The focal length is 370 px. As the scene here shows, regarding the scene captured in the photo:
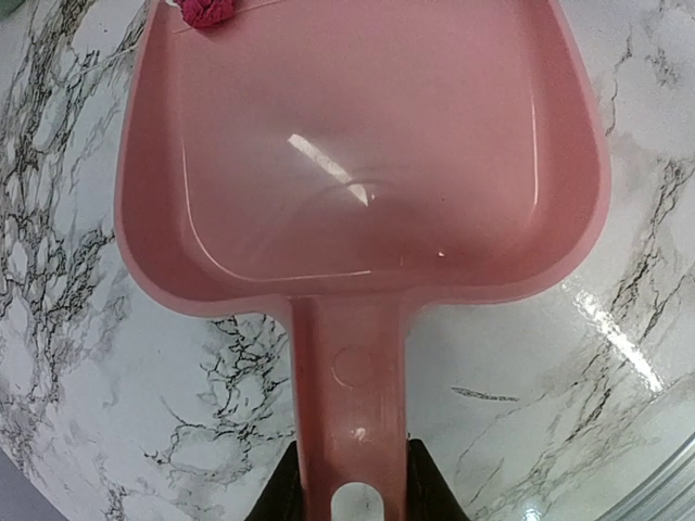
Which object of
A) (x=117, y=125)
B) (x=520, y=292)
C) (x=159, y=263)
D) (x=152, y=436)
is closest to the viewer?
(x=520, y=292)

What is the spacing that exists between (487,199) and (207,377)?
13.7cm

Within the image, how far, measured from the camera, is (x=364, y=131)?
0.11m

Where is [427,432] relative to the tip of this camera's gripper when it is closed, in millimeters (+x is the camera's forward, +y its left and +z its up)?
(49, -30, -16)

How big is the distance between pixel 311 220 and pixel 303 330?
46 mm

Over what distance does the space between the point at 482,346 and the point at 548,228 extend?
0.173 feet

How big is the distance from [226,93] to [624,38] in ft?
0.49

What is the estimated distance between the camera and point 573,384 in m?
0.13

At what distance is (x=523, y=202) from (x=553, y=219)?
13 millimetres

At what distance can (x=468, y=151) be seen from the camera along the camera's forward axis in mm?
108

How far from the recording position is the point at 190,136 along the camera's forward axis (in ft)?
0.39

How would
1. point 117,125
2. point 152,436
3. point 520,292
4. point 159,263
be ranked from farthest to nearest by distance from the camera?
point 152,436 > point 117,125 > point 159,263 > point 520,292

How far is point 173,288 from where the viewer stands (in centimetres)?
9.0

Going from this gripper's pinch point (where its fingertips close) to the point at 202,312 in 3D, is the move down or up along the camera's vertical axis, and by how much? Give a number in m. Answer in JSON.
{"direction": "up", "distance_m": 0.042}

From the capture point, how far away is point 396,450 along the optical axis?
7.5cm

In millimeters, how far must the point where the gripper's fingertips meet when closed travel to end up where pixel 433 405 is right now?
55

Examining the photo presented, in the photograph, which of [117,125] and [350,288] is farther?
[117,125]

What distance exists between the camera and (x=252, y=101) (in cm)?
11.4

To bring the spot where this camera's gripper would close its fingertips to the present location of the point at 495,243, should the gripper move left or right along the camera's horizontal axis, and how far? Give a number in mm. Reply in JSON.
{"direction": "right", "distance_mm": 43}

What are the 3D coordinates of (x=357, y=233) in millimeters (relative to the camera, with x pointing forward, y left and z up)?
(114, -1, 11)

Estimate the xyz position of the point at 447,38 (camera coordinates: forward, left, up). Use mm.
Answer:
(104, -31, 77)

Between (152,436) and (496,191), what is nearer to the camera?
(496,191)

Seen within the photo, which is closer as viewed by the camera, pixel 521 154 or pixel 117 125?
pixel 521 154

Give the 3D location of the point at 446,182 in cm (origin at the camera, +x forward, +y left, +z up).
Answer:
(11.0, -2.9, 2.7)

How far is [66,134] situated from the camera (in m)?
0.14

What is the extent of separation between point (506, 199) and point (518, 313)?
4.3 centimetres

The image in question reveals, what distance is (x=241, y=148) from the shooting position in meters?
0.12
